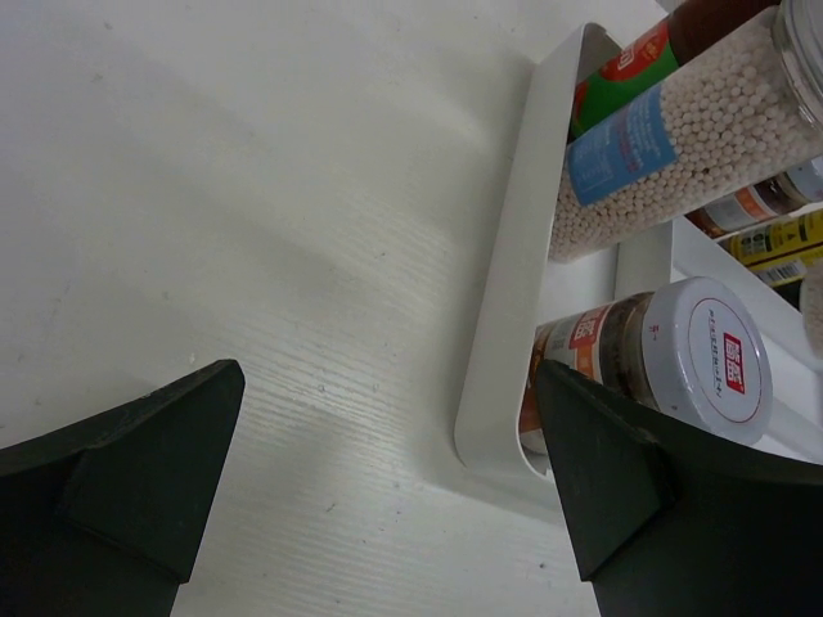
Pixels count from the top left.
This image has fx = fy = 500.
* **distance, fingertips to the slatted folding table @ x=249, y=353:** not in the image
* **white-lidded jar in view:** YES
